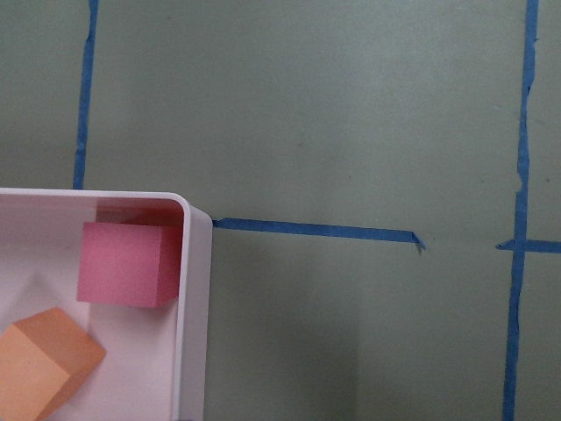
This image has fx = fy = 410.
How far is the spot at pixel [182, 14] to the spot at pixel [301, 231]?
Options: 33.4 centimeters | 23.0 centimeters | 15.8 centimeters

23.0 centimeters

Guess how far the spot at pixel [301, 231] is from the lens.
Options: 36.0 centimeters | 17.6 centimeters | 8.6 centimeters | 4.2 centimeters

36.0 centimeters

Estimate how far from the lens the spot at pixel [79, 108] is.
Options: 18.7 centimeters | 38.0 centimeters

38.0 centimeters

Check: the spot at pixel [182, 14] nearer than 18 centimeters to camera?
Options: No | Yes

No

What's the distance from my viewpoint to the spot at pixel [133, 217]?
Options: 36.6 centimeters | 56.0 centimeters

36.6 centimeters

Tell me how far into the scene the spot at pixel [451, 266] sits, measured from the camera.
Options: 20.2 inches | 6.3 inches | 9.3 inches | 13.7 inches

13.7 inches

